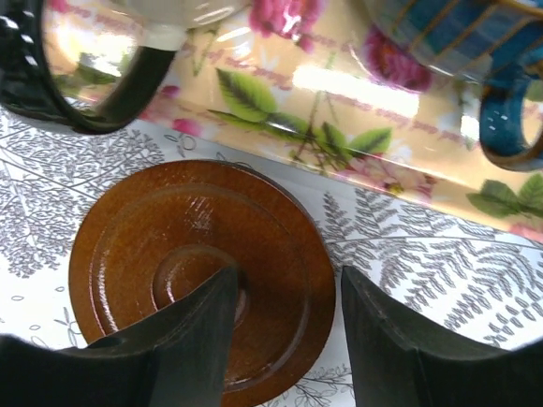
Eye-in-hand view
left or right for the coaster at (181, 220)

I'd say left.

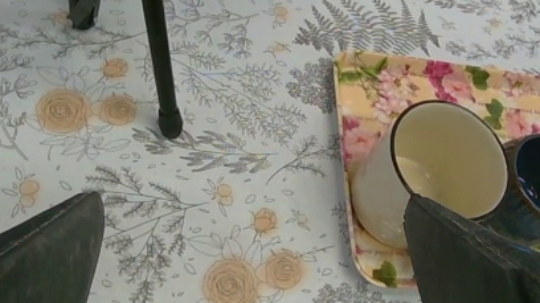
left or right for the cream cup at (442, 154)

I'd say right.

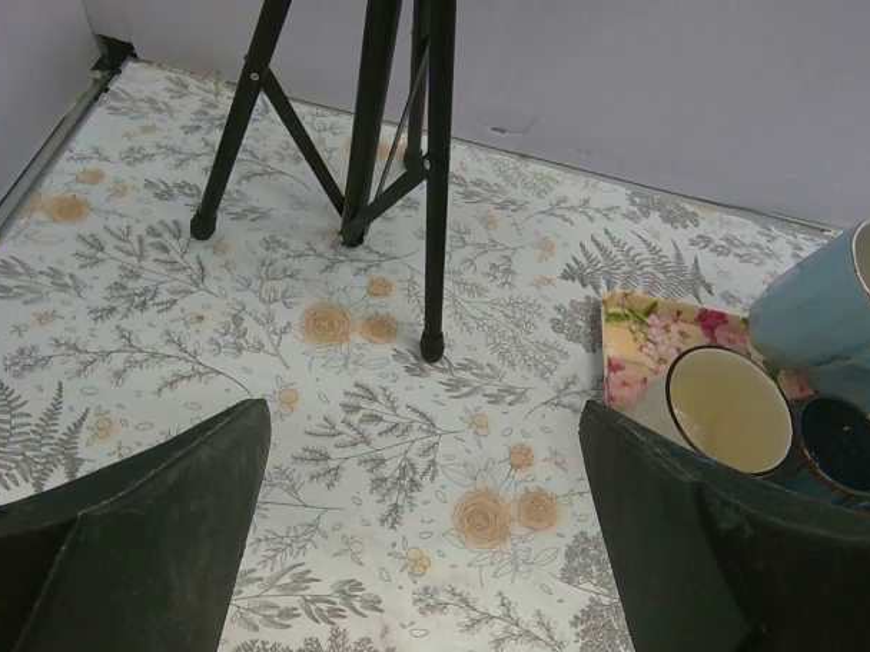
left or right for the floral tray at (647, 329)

I'd say right.

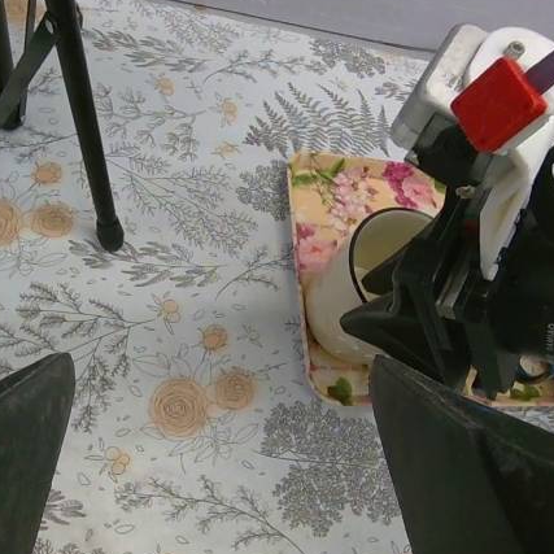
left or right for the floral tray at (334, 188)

I'd say right.

